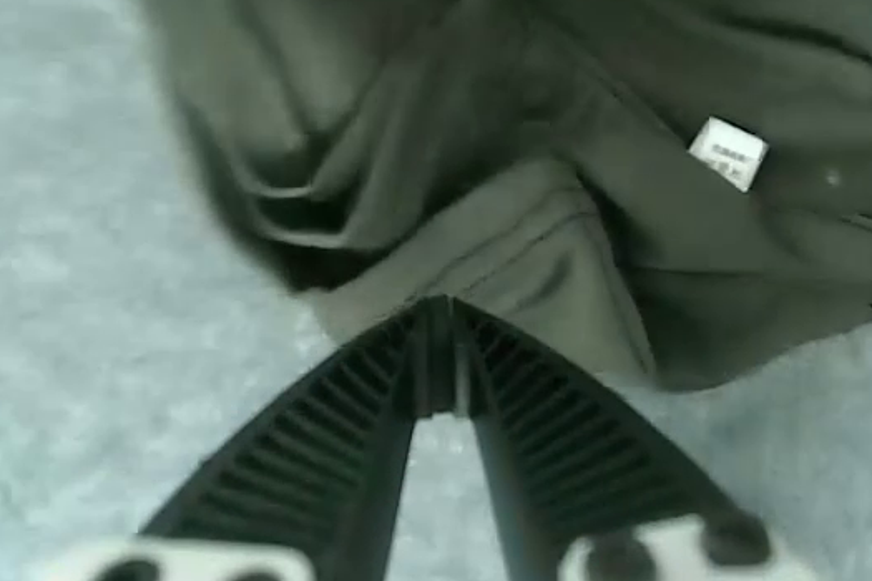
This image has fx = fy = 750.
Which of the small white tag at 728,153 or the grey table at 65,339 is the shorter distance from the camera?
small white tag

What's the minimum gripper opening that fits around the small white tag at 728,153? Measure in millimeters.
11

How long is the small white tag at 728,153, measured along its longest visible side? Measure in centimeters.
1.6

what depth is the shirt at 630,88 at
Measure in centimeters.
17.9

